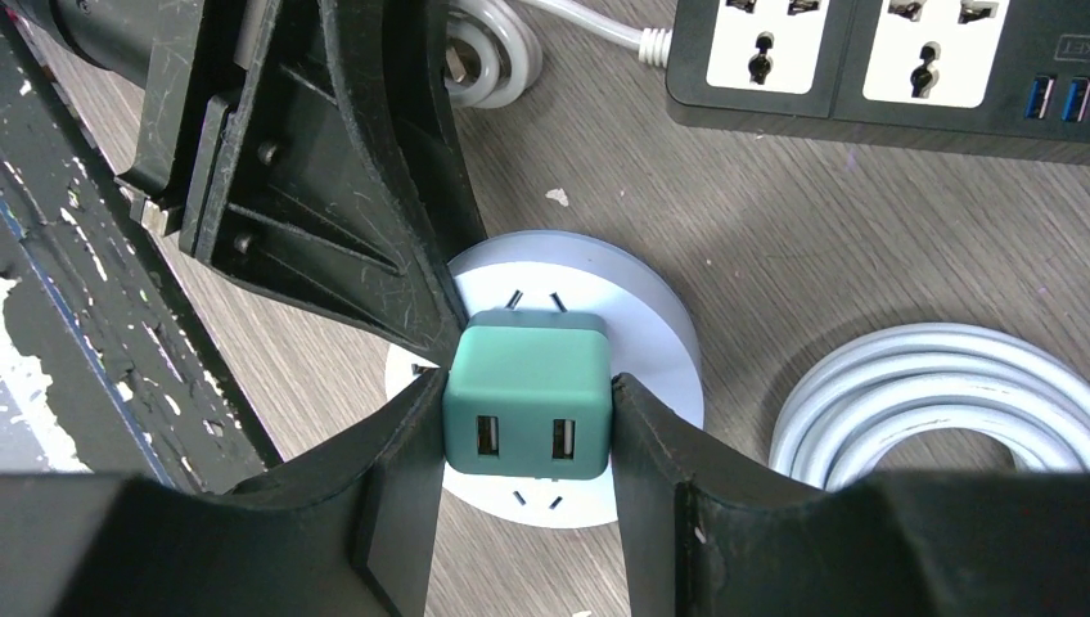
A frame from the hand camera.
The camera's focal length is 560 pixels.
Operator: Which side of the black power strip, left or right as the camera sees it, would you poke so that it slides closer to the teal plug?
1) left 2) right
Robot: 2) right
Operator: If the photo is trimmed a little at a time from the bottom, which of the teal plug or the black power strip gets cut off first?
1) the teal plug 2) the black power strip
Robot: 1) the teal plug
Operator: Is the pixel column number of the black power strip lower than that of the image's centre column?
1) yes 2) no
Robot: 2) no
